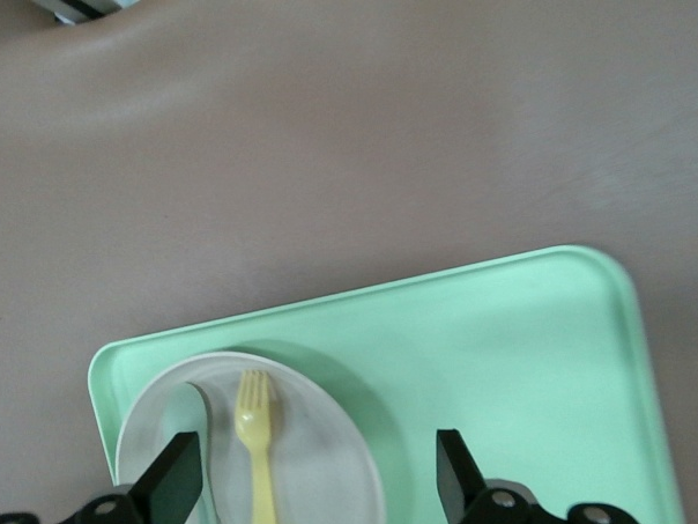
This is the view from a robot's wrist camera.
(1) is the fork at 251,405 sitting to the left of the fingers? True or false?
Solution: True
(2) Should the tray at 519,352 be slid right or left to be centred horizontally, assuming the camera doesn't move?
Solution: Left
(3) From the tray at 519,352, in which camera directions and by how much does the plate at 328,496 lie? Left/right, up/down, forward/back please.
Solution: Left 0.119 m, down 0.107 m and forward 0.036 m
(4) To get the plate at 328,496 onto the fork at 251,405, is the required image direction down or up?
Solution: Up
